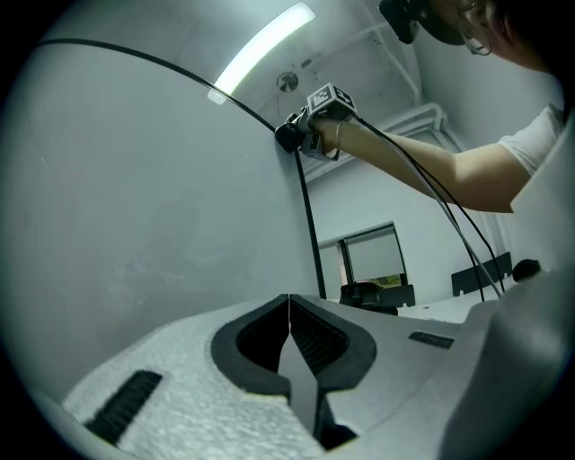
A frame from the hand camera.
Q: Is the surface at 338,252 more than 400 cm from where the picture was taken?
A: no
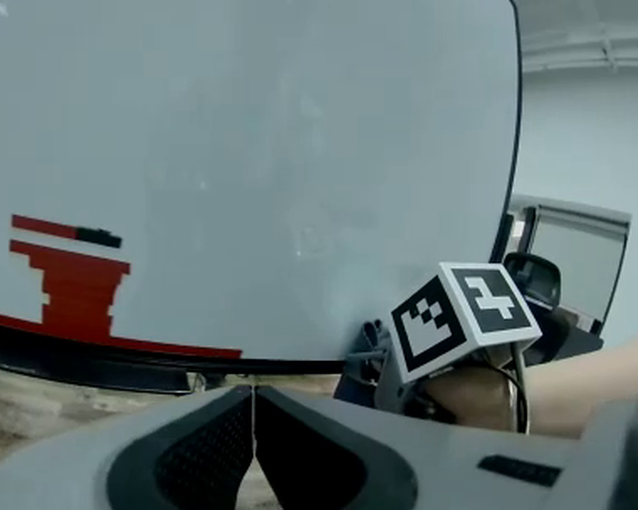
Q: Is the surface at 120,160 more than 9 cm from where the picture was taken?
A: yes
